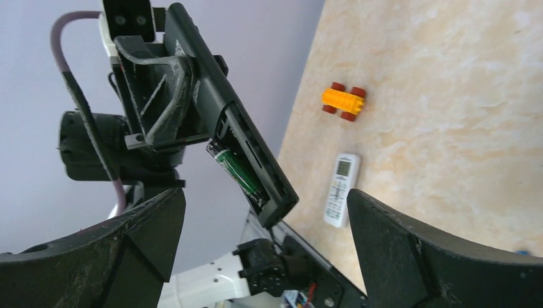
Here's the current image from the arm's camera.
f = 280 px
Question: To grab the remote at column 346, row 170, should the operator jog the gripper to the right or left, as seen in the camera image?
Answer: Right

Question: Suppose the dark green battery at column 240, row 174 were placed in the remote at column 346, row 170's spot. Would it appear smaller in the camera image than it does now?
Answer: Yes

Question: If the dark green battery at column 240, row 174 got shoved away from the remote at column 346, row 170, would it move to the right from the camera's view?
Answer: No

